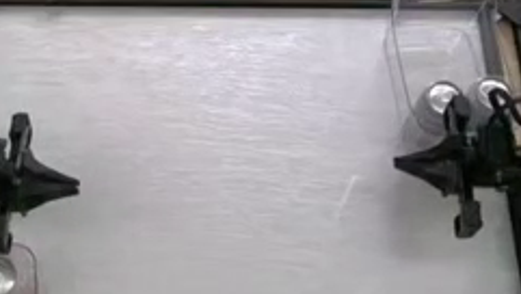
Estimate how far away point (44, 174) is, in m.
0.890
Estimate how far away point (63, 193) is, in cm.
89.0
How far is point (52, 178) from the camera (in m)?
0.890
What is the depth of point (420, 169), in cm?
87.7
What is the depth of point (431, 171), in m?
0.871
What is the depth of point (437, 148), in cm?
88.1
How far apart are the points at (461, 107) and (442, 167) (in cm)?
8.6
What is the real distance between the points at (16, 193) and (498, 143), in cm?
58.8
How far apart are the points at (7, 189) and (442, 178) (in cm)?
55.4
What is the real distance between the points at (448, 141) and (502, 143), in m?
0.078
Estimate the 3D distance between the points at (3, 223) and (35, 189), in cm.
6.4
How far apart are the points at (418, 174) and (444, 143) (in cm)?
5.1
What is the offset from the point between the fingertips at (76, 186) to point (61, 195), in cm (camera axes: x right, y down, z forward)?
-1.9, 1.1, -0.5
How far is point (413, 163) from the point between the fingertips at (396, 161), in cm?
2.2
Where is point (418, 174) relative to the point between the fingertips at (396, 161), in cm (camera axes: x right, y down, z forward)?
2.8, 1.7, 0.0
